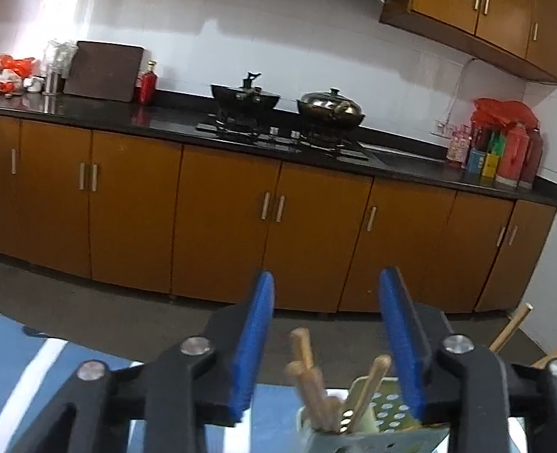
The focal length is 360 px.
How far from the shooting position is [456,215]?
1501 mm

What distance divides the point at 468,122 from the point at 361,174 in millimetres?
1045

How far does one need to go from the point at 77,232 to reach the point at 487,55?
2287mm

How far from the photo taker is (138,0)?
1.521 meters

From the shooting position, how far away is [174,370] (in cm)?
7.9

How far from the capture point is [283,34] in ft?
5.438

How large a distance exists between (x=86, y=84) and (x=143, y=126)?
697mm

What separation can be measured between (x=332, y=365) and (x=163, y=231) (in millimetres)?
870

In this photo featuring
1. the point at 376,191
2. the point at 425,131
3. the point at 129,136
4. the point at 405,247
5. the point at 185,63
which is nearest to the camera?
the point at 129,136

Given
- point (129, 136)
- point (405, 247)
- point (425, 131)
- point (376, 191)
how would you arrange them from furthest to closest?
point (425, 131) → point (405, 247) → point (376, 191) → point (129, 136)

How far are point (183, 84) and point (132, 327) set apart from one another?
119.5 centimetres

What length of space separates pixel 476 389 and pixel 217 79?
186.7 cm

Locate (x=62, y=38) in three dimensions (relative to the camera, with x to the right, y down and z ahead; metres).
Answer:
(-1.264, -0.989, 1.543)

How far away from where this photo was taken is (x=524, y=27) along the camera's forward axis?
1.349 m

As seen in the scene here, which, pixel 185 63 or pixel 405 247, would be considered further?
pixel 185 63

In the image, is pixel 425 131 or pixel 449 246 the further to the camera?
pixel 425 131

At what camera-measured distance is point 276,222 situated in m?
1.435

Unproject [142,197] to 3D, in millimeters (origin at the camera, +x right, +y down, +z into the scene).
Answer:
(-540, -106, 1346)

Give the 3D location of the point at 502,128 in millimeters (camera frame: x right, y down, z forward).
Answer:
(1258, -540, 1685)

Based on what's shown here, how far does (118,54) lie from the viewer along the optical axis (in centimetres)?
157.6

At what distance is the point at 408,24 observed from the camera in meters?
1.534

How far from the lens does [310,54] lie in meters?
1.708
